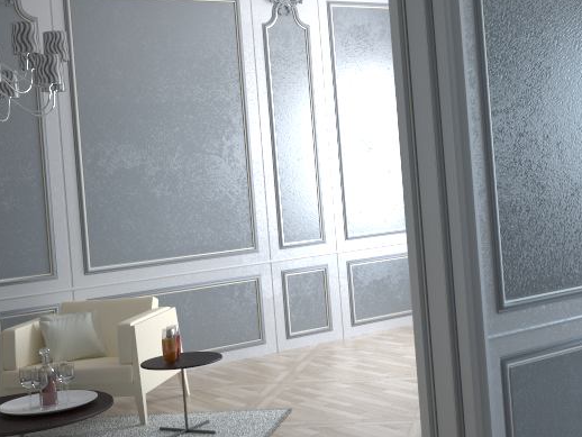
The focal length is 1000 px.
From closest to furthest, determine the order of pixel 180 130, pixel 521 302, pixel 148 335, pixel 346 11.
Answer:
pixel 521 302 < pixel 148 335 < pixel 180 130 < pixel 346 11

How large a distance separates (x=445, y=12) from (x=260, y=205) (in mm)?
3929

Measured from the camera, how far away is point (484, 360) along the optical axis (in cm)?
351

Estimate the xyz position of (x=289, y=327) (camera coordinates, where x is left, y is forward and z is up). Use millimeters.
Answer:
(8, 7359, -794)

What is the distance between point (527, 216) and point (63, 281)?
145 inches

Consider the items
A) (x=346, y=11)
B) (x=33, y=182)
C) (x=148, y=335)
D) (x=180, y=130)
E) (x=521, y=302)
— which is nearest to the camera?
(x=521, y=302)

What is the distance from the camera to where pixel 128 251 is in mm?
6714

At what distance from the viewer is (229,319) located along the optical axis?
23.3ft

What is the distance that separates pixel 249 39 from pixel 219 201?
3.92 ft

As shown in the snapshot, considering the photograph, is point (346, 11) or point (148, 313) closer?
point (148, 313)

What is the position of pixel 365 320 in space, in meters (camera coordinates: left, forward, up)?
(-0.58, 7.73, -0.79)

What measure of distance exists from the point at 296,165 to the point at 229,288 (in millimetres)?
1039

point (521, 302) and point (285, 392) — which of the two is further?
point (285, 392)

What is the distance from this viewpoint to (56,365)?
510cm

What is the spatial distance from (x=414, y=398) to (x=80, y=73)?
9.79 ft

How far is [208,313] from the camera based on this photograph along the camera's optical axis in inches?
277

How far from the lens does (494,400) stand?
3536mm

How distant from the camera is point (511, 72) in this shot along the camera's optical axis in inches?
141

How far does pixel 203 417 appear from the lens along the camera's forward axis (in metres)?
5.51

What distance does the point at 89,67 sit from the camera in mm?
6566

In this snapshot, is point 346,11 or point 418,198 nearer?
point 418,198

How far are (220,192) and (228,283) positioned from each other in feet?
2.11

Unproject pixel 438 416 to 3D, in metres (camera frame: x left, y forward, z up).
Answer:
(-0.55, 3.68, -0.73)
